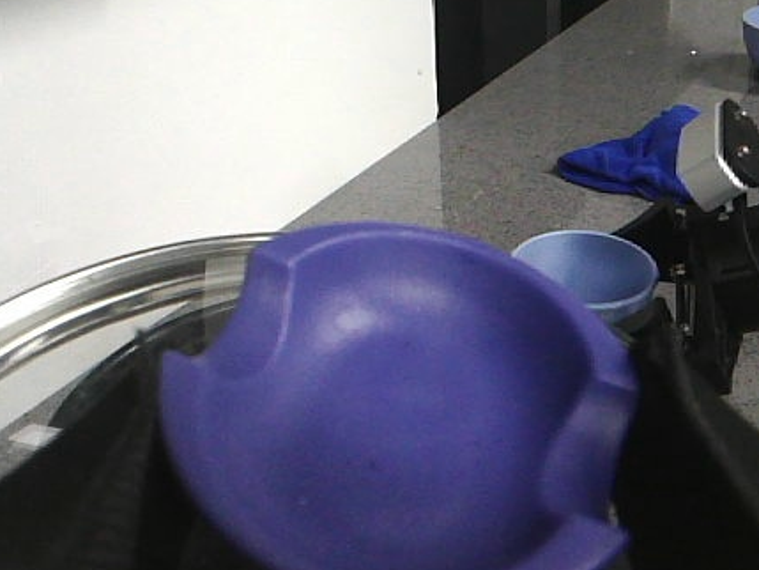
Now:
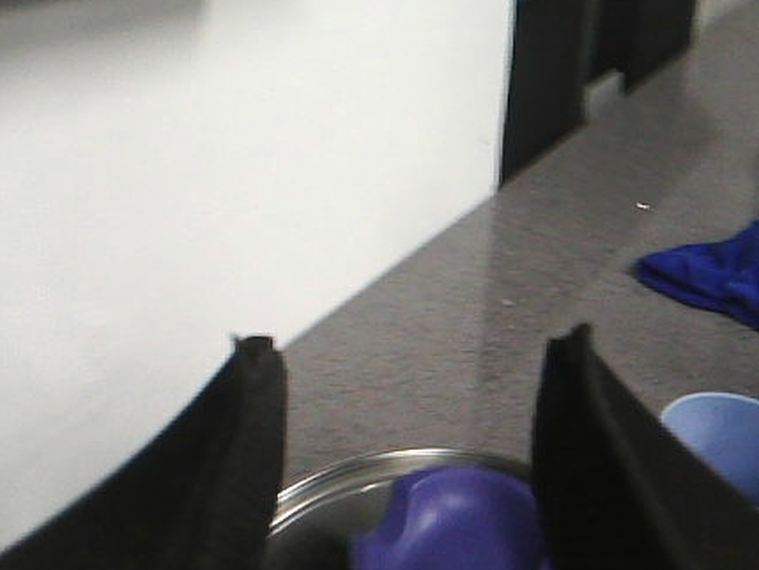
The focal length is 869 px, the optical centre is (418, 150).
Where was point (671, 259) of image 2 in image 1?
[588, 154]
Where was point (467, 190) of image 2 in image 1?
[407, 119]
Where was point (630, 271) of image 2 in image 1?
[553, 170]
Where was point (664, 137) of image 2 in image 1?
[604, 56]
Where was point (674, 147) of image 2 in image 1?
[613, 64]
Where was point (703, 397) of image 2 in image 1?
[554, 235]
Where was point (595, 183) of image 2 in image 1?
[533, 102]
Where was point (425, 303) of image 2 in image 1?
[366, 213]
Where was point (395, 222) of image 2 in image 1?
[335, 147]
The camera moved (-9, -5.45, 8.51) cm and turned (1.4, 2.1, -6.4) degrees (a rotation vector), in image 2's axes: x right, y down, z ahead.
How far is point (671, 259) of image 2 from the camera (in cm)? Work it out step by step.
Match in image 1: (588, 154)
Lens distortion: small
Without the rotation = (588, 154) rotated by (-1.4, -2.1, 6.4) degrees = (553, 192)
Disparity in x = 553 - 671 = -118 px
Pixels from centre = 553 - 418 = 135 px
Depth = (focal length * move right - pixels from centre * move ahead) / disparity = (869 * (-9) - 135 * 8.51) / (-118) = (-7821 - 1148.85) / (-118) = -8969.85 / (-118) = 76.0 cm
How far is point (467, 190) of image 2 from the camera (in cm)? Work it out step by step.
Match in image 1: (407, 119)
Lens distortion: small
Without the rotation = (407, 119) rotated by (-1.4, -2.1, 6.4) degrees = (378, 137)
Disparity in x = 378 - 467 = -89 px
Pixels from centre = 378 - 418 = -40 px
Depth = (focal length * move right - pixels from centre * move ahead) / disparity = (869 * (-9) - (-40) * 8.51) / (-89) = (-7821 - (-340.4)) / (-89) = -7480.6 / (-89) = 84.1 cm
